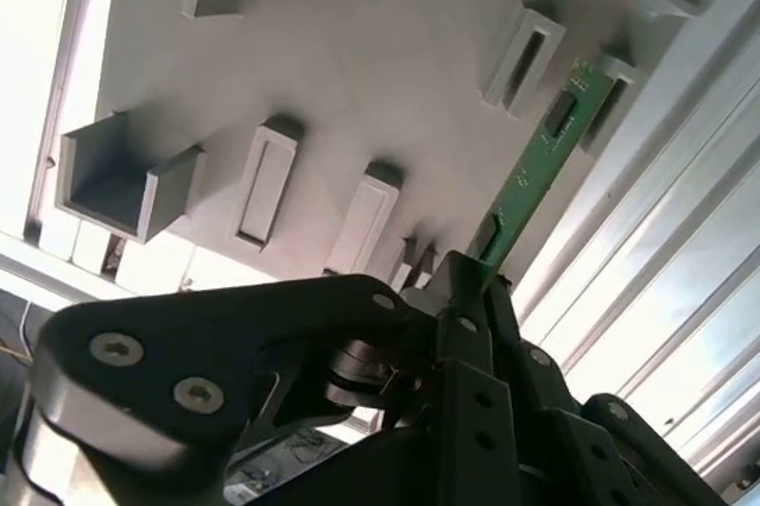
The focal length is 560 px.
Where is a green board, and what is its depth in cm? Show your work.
Pixel: (572, 112)
Opposite edges: (482, 260), (597, 70)
Span in pixels = sqrt((597 - 482)**2 + (260 - 70)**2) = 222 px
Physical span ~ 6.0 cm
Depth = focal length * physical span / span in pixels = 560 * 6.0 / 222 = 15.1 cm
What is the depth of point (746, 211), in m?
0.256
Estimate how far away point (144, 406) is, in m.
0.069
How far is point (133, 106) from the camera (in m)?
0.237
